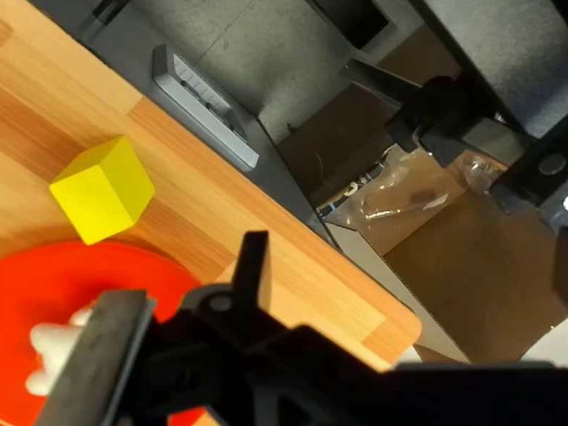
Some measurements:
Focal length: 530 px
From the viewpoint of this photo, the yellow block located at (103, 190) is 28.4 cm away.
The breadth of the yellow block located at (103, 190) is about 5.2 cm.
